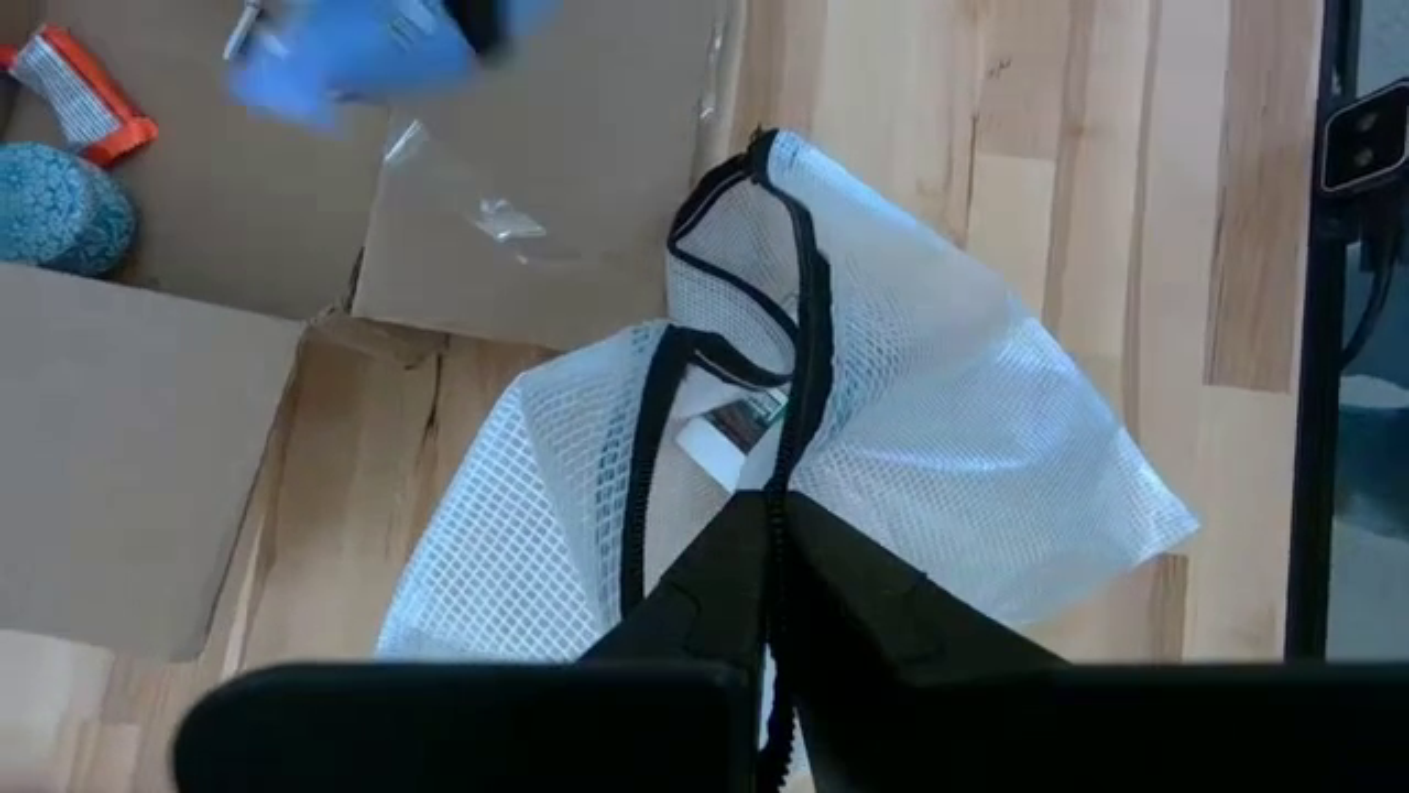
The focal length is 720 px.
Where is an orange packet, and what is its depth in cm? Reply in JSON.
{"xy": [89, 100], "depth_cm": 37.2}
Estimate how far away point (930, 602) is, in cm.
6.9
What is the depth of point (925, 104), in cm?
38.9
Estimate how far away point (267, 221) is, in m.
0.38
